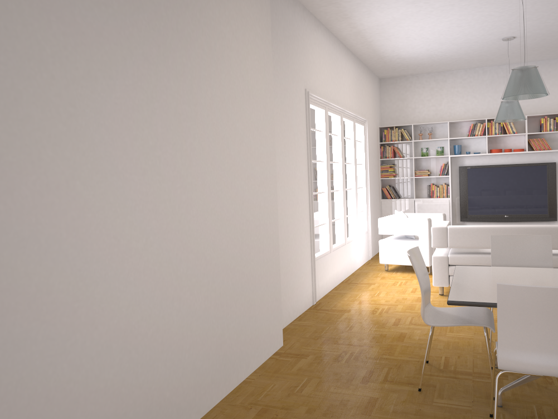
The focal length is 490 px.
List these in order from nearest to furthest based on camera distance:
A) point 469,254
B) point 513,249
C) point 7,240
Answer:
point 7,240, point 513,249, point 469,254

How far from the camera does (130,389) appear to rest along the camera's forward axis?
2.52 m

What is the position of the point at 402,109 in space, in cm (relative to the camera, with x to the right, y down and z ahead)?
(252, -205, 1007)

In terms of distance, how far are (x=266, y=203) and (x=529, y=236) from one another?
228cm

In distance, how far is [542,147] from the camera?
8904 mm

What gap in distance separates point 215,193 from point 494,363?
79.9 inches

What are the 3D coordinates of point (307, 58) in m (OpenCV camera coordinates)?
(0.34, -1.78, 5.79)

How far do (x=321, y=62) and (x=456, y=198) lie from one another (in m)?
4.80

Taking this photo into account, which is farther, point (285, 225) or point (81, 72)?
point (285, 225)

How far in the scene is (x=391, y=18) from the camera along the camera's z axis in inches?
248

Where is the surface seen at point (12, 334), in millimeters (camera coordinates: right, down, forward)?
(-1012, 474, 1887)

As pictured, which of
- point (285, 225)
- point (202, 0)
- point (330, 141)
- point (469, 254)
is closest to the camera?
point (202, 0)

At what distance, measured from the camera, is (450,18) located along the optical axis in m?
6.40

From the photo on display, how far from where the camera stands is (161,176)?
9.13ft

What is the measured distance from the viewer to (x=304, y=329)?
16.1 feet

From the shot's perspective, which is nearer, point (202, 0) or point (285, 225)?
point (202, 0)

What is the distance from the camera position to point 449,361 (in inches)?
155

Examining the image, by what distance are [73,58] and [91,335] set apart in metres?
1.25

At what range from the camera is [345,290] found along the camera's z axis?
654cm

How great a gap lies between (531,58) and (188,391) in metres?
8.69

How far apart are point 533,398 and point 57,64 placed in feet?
11.1

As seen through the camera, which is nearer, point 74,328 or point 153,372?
point 74,328

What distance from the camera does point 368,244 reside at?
8.81 meters
